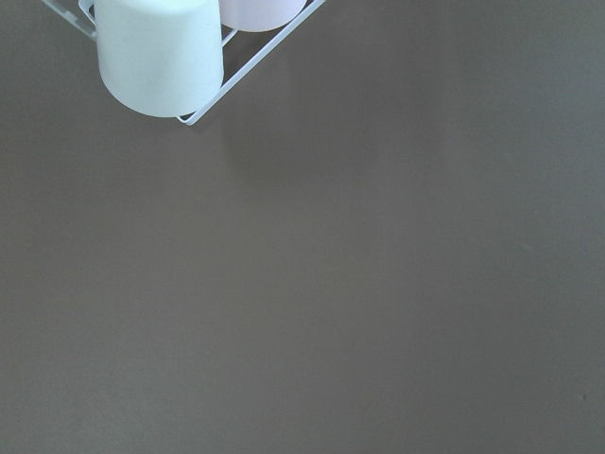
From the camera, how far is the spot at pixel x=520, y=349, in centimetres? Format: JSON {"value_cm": 37.5}
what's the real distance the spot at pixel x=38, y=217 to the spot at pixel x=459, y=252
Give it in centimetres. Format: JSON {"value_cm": 36.2}
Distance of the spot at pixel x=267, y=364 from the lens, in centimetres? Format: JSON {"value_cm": 38.0}
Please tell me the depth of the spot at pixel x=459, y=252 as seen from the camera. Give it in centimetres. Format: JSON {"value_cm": 37.2}
